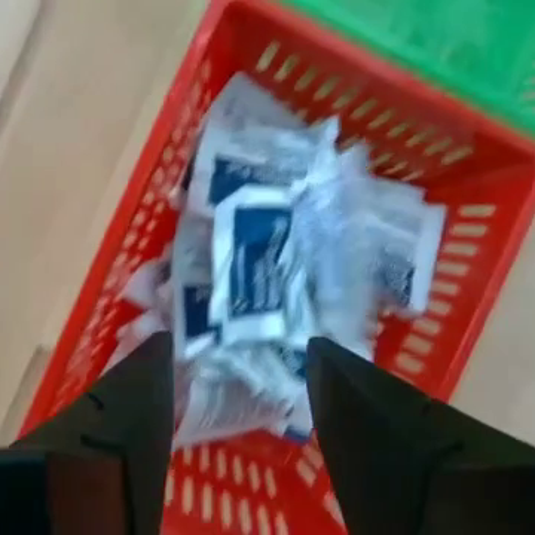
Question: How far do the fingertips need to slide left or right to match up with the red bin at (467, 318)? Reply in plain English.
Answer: From here, 72mm right.

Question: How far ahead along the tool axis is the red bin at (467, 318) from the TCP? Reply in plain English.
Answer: About 39mm along the axis.

